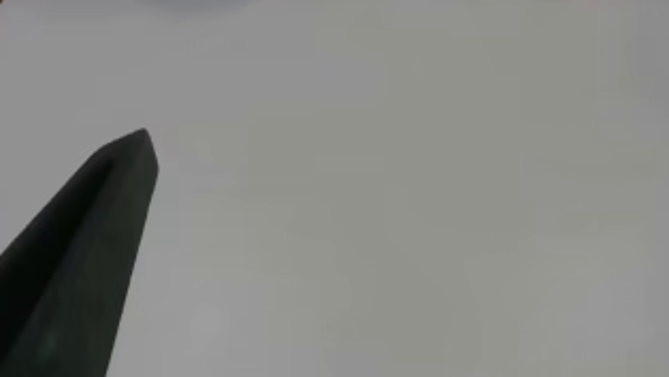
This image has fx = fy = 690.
In this picture, how far from the camera is the surface at [160, 15]?
44.0 cm
Am I right that the surface at [412, 371] is closer to the camera than the surface at [414, 256], or not? Yes or no?
yes
Looking at this photo, what's the depth of the surface at [96, 18]?
44.0 cm
the depth at the surface at [646, 284]?
27.6 cm
Is it the surface at [324, 237] or the surface at [612, 28] that's closer to the camera?
the surface at [324, 237]
